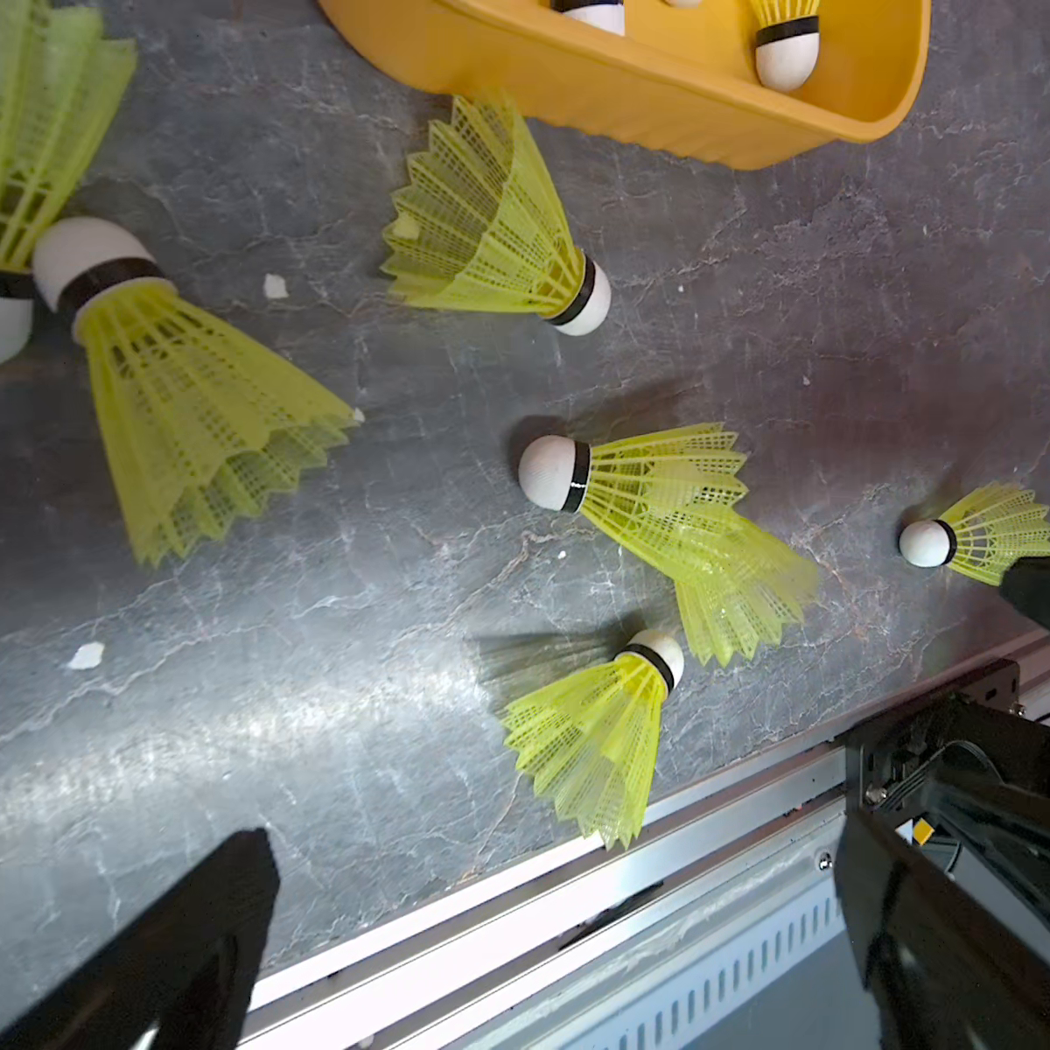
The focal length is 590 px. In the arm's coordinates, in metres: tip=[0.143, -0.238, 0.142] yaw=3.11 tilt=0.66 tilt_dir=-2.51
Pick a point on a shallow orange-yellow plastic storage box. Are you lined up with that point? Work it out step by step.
Shallow orange-yellow plastic storage box: pixel (667, 89)
Spot straight below the gripper: (362, 644)
Error right in the image ≈ 0.087 m
Error up in the image ≈ 0.171 m
Image right, in the arm's axes = (cos(yaw), sin(yaw)) = (cos(3.11), sin(3.11)) = (-1.000, 0.032)
Image up, in the arm's axes = (-sin(yaw), cos(yaw)) = (-0.032, -1.000)
Move = error right × image right + error up × image up = 0.087 × (-1.000, 0.032) + 0.171 × (-0.032, -1.000) = (-0.092, -0.168) m
New position = tip + move = (0.143, -0.238) + (-0.092, -0.168) = (0.051, -0.406) m
Distance to move = √((-0.092)² + (-0.168)²) = 0.192 m
Lined up (within 0.02 m)? 0.192 ≥ 0.02, so no
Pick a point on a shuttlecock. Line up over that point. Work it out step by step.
Shuttlecock: pixel (218, 421)
Spot straight below the gripper: (362, 644)
Error right in the image ≈ -0.042 m
Error up in the image ≈ 0.069 m
Image right, in the arm's axes = (cos(yaw), sin(yaw)) = (cos(3.11), sin(3.11)) = (-1.000, 0.032)
Image up, in the arm's axes = (-sin(yaw), cos(yaw)) = (-0.032, -1.000)
Move = error right × image right + error up × image up = -0.042 × (-1.000, 0.032) + 0.069 × (-0.032, -1.000) = (0.040, -0.070) m
New position = tip + move = (0.143, -0.238) + (0.040, -0.070) = (0.183, -0.308) m
Distance to move = √(0.040² + (-0.070)²) = 0.081 m
Lined up to begin with (within 0.02 m)? 0.081 ≥ 0.02, so no
